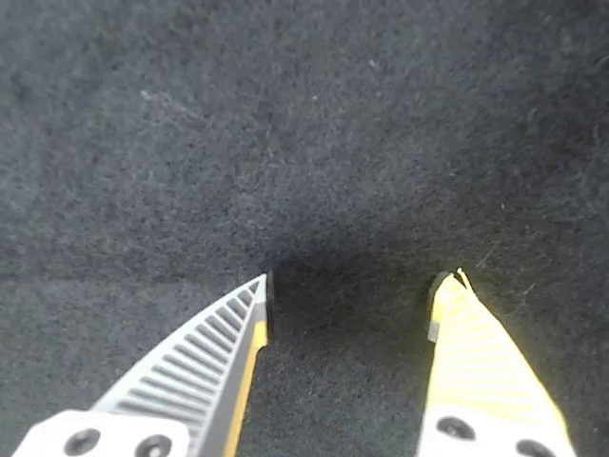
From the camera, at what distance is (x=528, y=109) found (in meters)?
0.102

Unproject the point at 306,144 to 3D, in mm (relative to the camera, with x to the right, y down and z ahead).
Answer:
(3, -19, 106)

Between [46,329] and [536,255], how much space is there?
0.463 ft

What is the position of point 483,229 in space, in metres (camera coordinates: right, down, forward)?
(0.050, 0.002, 0.115)

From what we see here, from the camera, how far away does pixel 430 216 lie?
4.46 inches

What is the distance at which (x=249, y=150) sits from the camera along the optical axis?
0.350ft

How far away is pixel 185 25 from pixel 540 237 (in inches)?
4.06

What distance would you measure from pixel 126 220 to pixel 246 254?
33 mm

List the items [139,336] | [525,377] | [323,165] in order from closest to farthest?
[525,377]
[323,165]
[139,336]

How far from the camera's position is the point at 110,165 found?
108mm

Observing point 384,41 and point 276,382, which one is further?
point 276,382

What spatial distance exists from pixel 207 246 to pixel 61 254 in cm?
4.0

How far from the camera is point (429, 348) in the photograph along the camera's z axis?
0.421ft

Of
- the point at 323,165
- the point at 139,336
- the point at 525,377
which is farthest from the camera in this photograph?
the point at 139,336

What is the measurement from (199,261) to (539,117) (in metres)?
0.093

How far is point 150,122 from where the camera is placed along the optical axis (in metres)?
0.104

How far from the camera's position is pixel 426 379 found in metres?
0.134

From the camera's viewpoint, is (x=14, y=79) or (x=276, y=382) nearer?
(x=14, y=79)

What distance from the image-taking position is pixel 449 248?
4.60 inches

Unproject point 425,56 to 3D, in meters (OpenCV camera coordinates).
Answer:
(0.030, -0.038, 0.098)

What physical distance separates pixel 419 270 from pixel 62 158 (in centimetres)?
9.7

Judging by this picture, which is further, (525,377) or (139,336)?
(139,336)

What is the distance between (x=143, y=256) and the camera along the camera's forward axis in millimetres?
119
